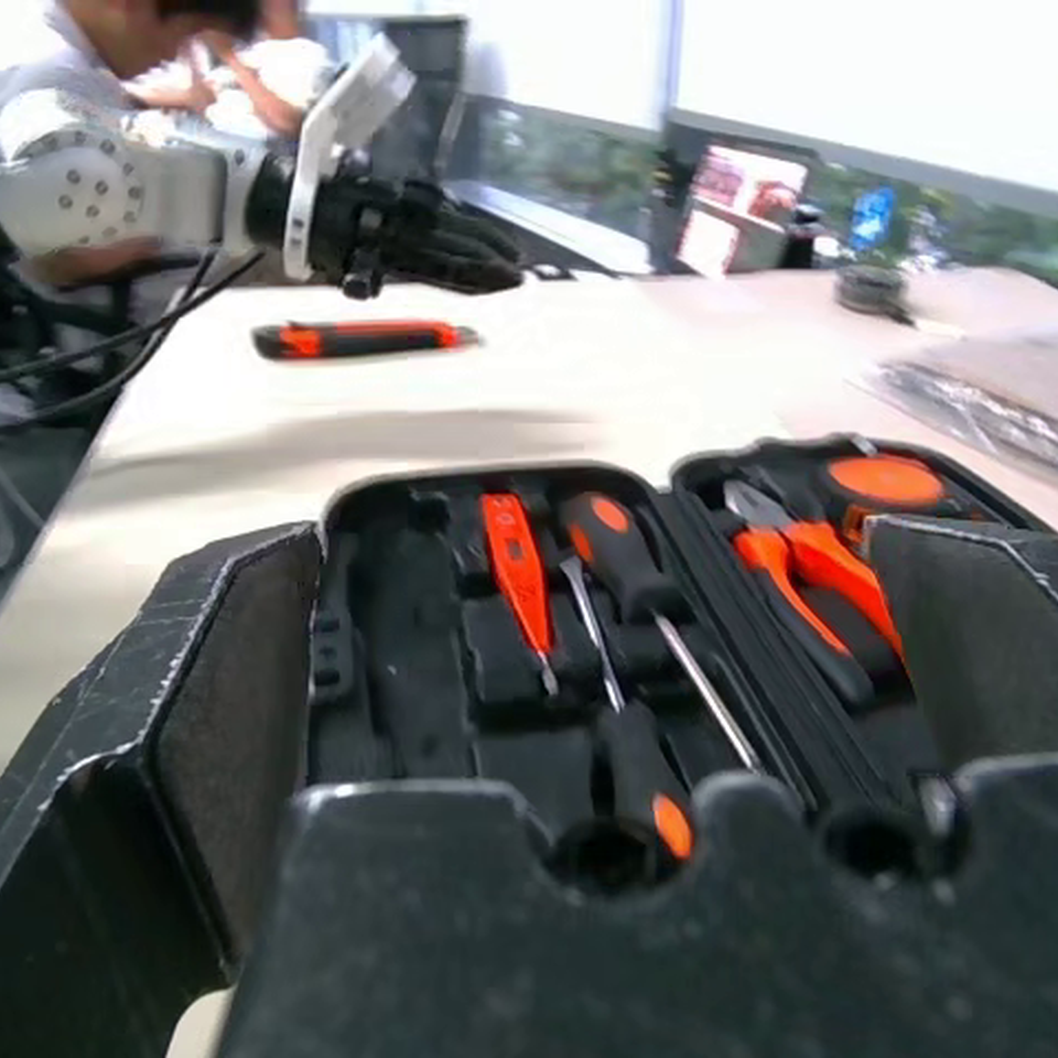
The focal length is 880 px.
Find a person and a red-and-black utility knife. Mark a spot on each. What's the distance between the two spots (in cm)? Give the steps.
Person: at (128, 45), depth: about 107.6 cm
Red-and-black utility knife: at (360, 336), depth: about 60.4 cm
Difference across the image: about 59.7 cm
Depth difference = 107.6 - 60.4 = 47.2 cm
Straight-line distance = sqrt(difference across the image^2 + depth difference^2) = sqrt(59.7^2 + 47.2^2) = 76.1 cm
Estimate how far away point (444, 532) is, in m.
0.38
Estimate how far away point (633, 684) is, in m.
0.29
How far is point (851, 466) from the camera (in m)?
0.39
